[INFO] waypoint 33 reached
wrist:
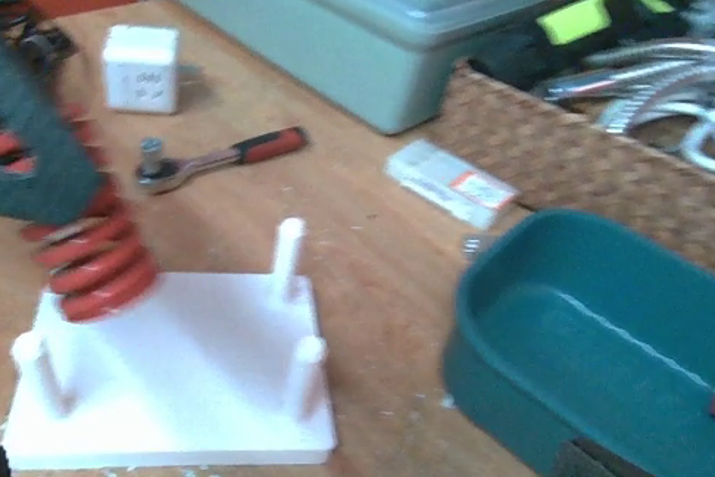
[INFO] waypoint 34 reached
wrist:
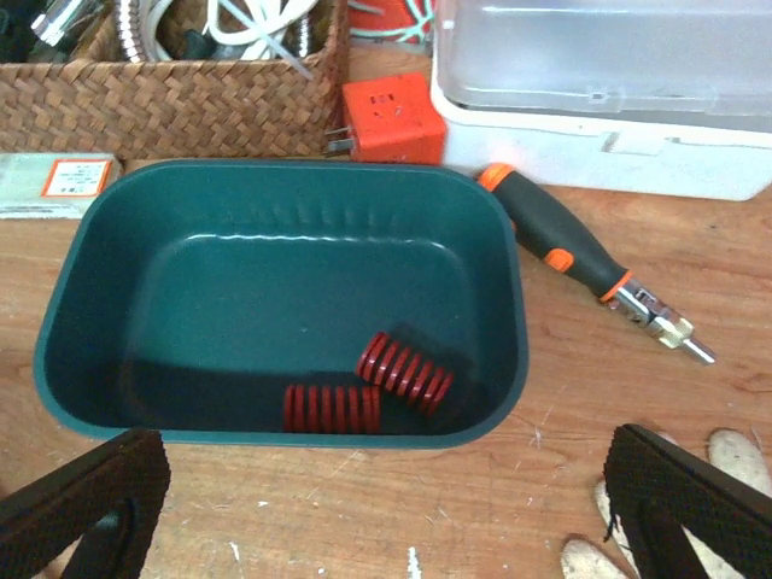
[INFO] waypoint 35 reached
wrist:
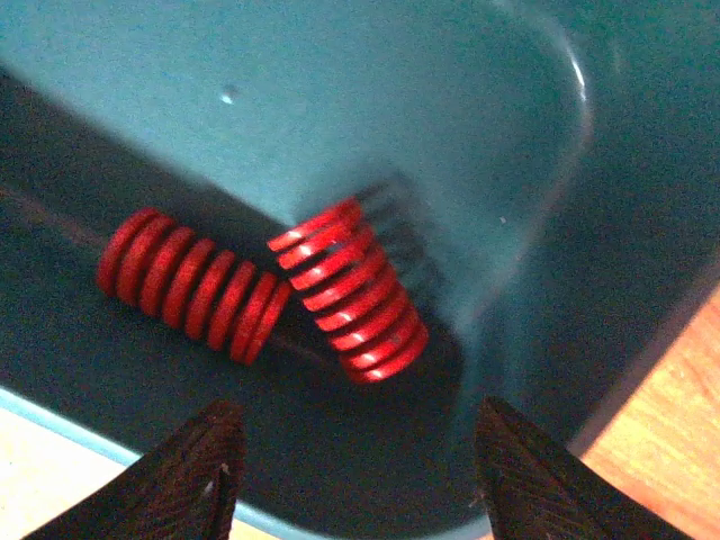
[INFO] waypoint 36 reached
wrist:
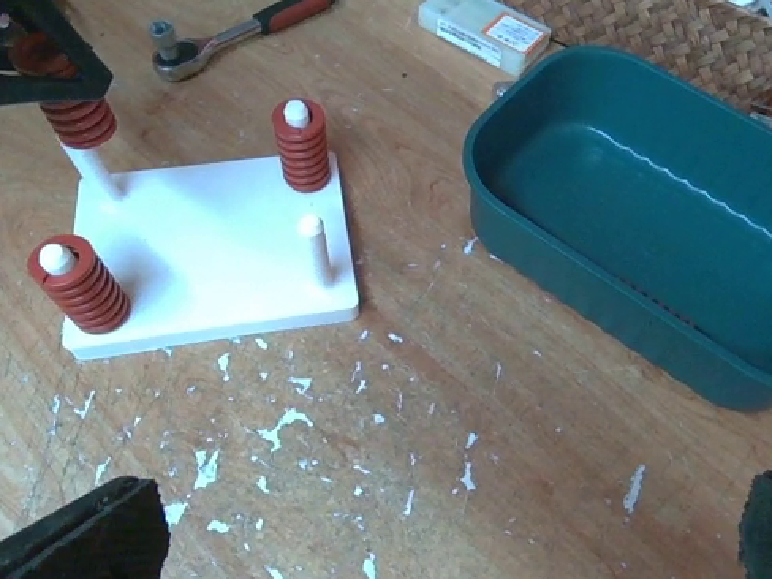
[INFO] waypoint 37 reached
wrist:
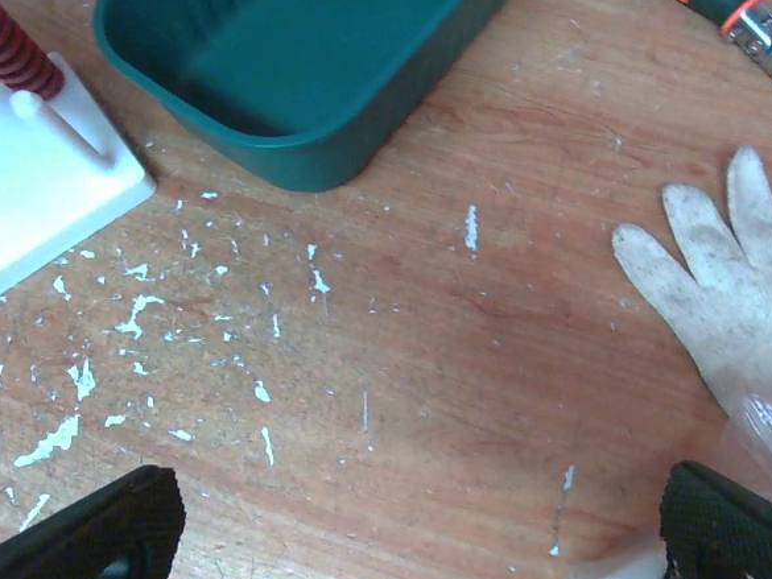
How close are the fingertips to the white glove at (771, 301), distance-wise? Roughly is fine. About 10 inches straight-line.
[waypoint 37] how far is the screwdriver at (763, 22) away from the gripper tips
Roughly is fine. Roughly 14 inches.
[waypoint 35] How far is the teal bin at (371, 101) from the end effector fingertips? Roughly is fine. It measures 4 inches.
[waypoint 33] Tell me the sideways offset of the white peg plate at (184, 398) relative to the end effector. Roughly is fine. About 2 inches to the left.
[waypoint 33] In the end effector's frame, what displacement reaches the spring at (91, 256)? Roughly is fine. 2 inches to the left, 0 inches up and 2 inches forward in the gripper frame.
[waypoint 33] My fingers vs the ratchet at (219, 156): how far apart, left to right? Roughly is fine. Roughly 2 inches to the left.
